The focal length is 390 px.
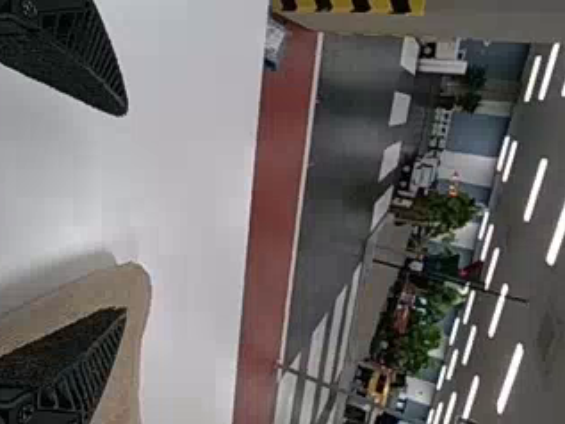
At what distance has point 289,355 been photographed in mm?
3904

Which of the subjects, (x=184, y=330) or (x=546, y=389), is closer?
(x=184, y=330)

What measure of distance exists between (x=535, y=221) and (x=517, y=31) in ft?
19.359

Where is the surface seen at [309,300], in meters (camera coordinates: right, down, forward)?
(0.283, 0.933, 4.089)

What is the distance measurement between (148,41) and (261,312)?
9.499ft

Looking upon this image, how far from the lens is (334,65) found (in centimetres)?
323.4

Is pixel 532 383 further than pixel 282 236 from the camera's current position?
Yes

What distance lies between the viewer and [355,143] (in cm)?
445.8

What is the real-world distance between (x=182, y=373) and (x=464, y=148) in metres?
13.733

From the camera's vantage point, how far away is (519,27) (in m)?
1.862

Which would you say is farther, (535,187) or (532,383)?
(535,187)

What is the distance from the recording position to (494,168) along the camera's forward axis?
1230.6 centimetres

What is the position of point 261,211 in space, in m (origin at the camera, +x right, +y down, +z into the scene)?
(-0.145, -0.006, 2.633)

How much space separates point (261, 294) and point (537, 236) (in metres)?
5.661

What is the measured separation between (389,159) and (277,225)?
4.560m

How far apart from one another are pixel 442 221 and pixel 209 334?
8.614 m

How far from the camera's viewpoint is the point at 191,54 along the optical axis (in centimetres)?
37.4

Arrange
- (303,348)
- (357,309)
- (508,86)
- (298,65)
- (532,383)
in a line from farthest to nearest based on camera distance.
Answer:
(508,86) → (357,309) → (532,383) → (303,348) → (298,65)

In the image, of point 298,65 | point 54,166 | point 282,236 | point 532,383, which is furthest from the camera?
point 532,383

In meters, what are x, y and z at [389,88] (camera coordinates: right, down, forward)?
(1.542, -1.788, 5.554)

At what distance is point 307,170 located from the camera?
3.252 metres

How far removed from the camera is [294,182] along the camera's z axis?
302.2 centimetres

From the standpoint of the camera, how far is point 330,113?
3.444 metres
